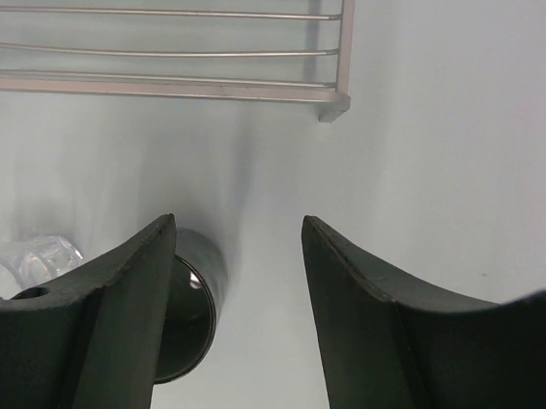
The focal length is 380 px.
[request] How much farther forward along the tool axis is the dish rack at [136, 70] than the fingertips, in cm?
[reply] 18.8cm.
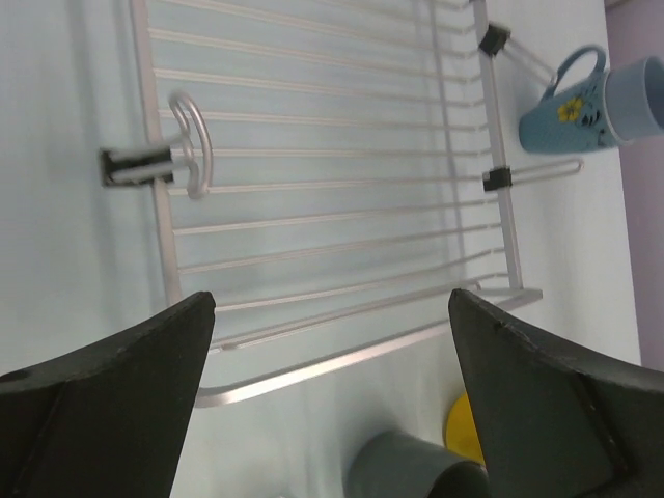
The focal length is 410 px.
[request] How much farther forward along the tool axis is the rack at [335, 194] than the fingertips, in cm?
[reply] 18.0cm.
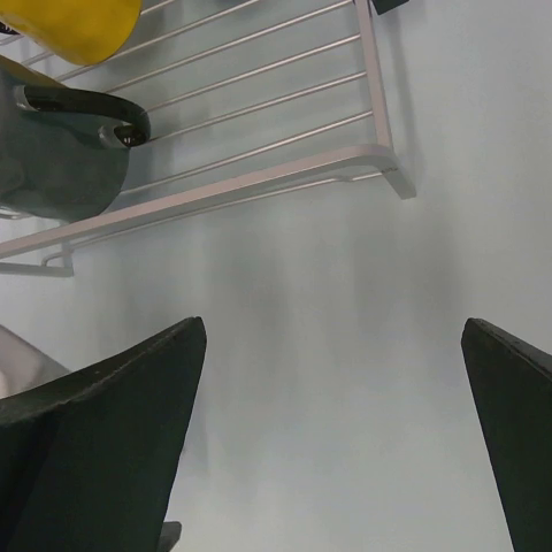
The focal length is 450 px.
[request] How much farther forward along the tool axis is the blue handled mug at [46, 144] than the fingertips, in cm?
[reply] 13.7cm.
